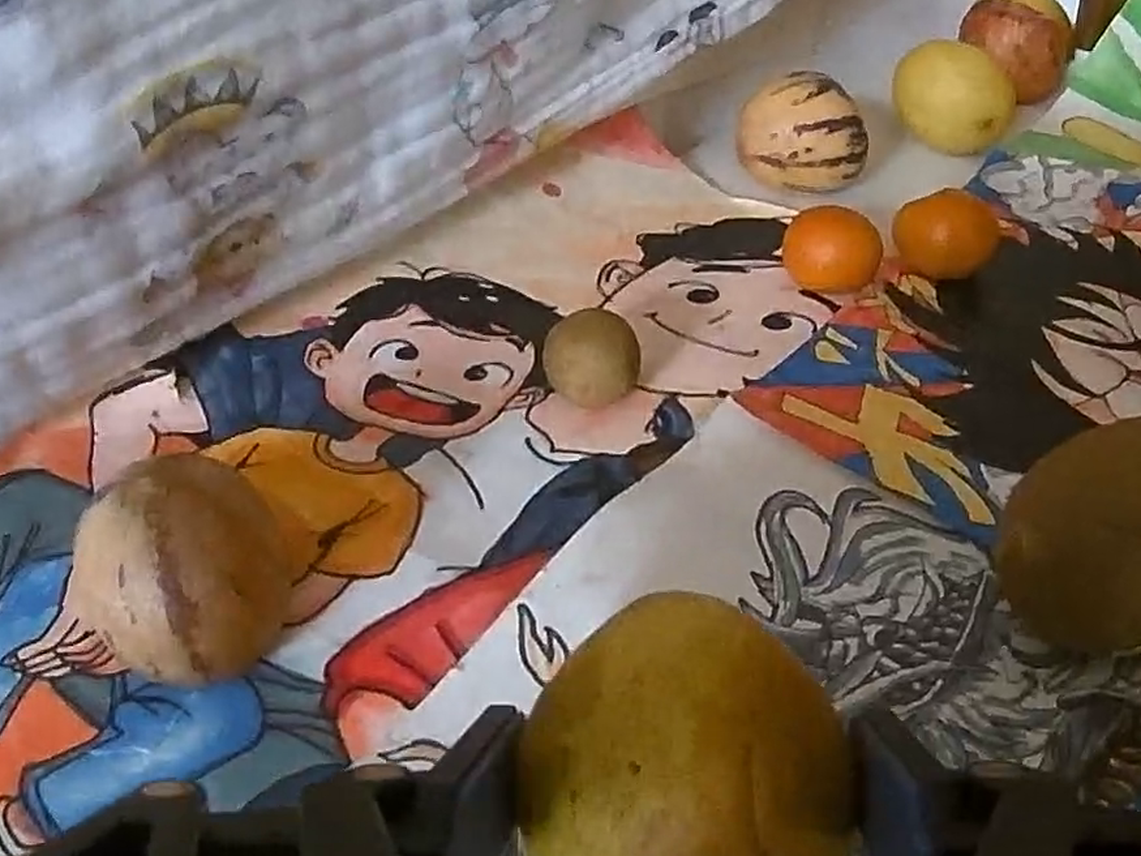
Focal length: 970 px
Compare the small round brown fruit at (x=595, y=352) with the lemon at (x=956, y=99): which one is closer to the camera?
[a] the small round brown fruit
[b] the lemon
a
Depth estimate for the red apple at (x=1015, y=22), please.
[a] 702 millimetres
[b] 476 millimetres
b
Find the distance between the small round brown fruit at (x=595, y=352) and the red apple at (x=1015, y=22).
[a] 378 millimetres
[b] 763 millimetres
a
